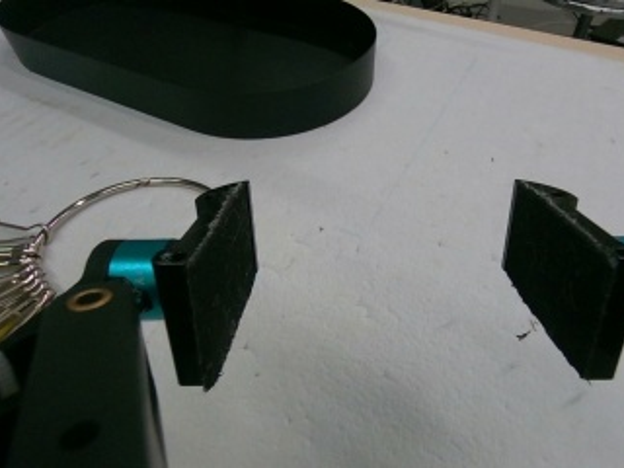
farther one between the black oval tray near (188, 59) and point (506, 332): the black oval tray near (188, 59)
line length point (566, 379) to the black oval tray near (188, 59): 12.3 inches
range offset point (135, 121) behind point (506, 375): 4.9 inches
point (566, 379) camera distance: 5.6 inches
